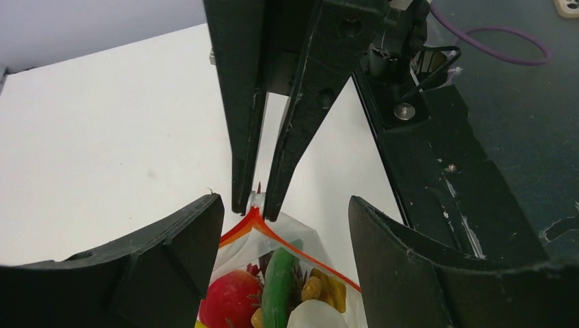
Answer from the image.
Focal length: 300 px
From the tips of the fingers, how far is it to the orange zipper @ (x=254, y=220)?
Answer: 0.024 m.
